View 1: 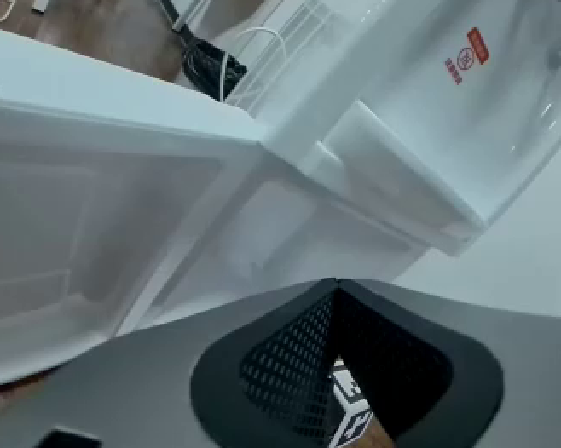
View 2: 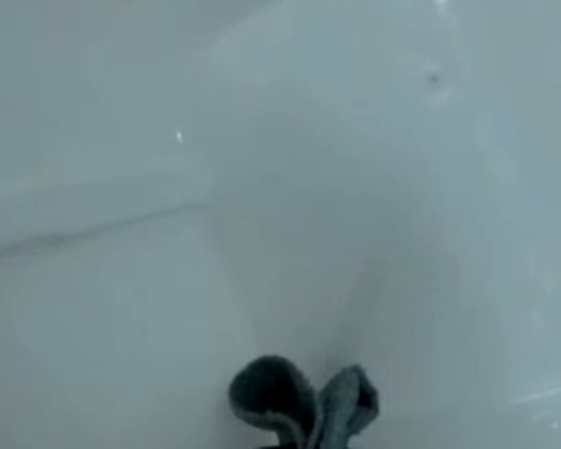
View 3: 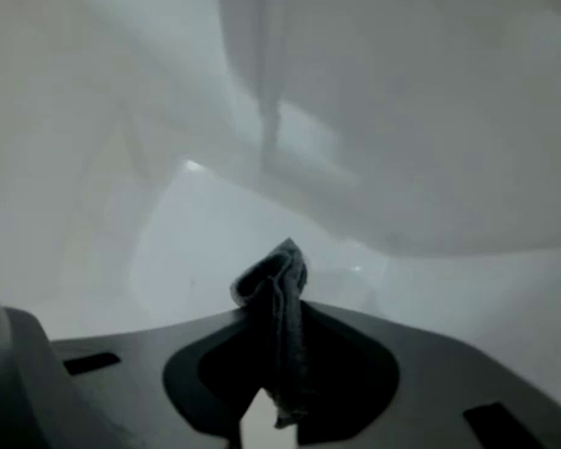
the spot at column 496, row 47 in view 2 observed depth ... 9.3 centimetres.
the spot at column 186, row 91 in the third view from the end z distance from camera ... 13.5 centimetres.
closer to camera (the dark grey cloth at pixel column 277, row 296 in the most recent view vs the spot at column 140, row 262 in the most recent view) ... The dark grey cloth at pixel column 277, row 296 in the most recent view.
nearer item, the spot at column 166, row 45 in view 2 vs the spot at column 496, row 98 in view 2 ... The spot at column 496, row 98 in view 2.
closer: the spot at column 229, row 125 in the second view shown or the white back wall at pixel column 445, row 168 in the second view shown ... The white back wall at pixel column 445, row 168 in the second view shown.
